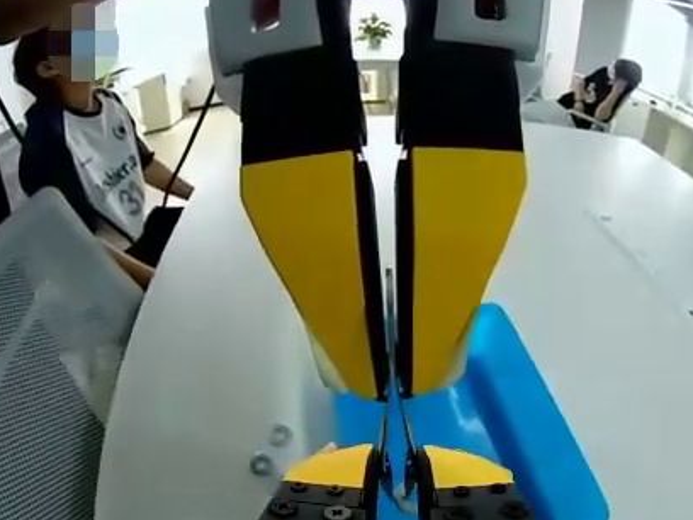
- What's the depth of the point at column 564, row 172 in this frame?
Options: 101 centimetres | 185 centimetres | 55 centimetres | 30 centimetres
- 55 centimetres
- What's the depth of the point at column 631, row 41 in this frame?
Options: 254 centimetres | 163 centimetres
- 254 centimetres
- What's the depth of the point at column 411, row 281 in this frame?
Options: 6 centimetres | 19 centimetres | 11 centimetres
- 6 centimetres
